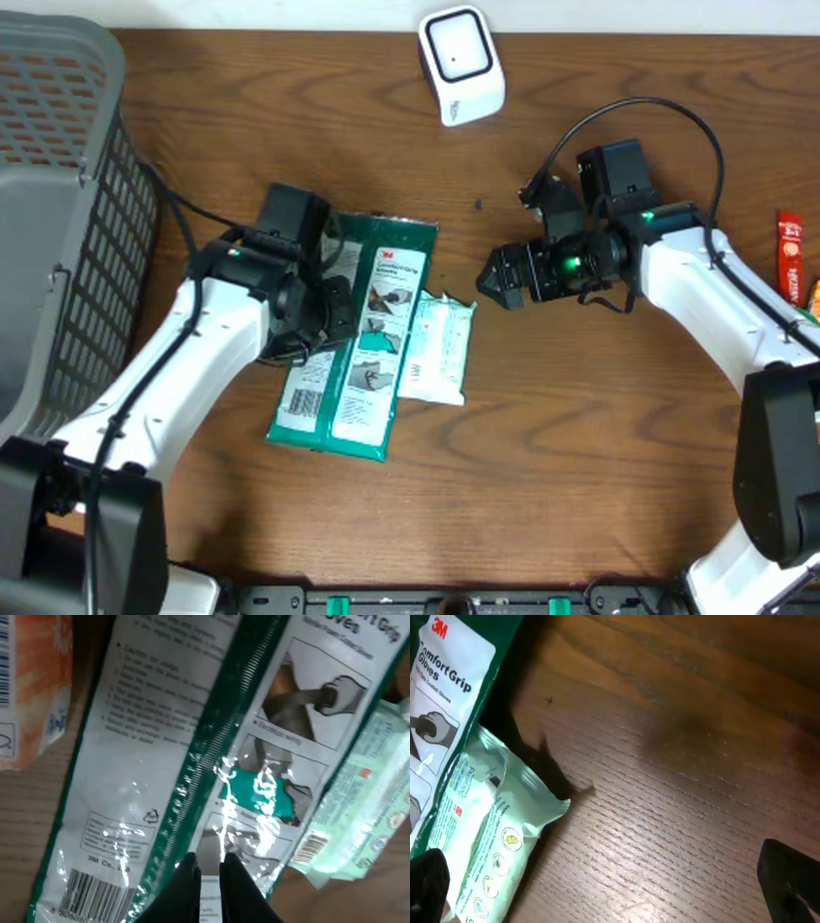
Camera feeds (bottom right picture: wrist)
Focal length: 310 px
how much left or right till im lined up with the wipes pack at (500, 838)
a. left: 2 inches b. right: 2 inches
a

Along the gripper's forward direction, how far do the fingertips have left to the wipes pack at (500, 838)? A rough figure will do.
2 inches.

